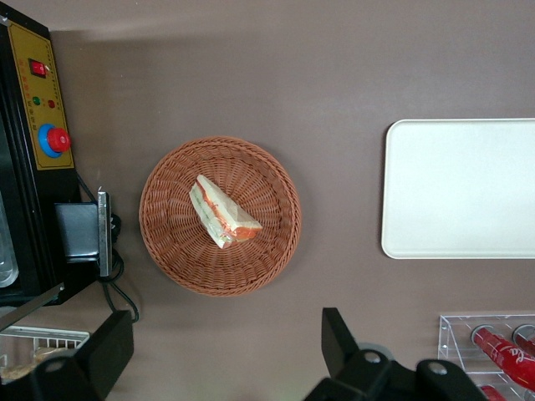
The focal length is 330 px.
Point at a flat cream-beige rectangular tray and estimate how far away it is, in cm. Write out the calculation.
Position in the image: (460, 187)
Edge pixels: (457, 119), (457, 258)
Size in the image = 258 - 119 = 139 px
Real size ≈ 26.6 cm
Distance from the camera = focal length × real size / size in the image = 330 × 26.6 / 139 = 63.2 cm
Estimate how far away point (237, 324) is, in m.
0.675
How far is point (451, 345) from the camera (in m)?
0.663
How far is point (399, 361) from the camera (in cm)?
67.4
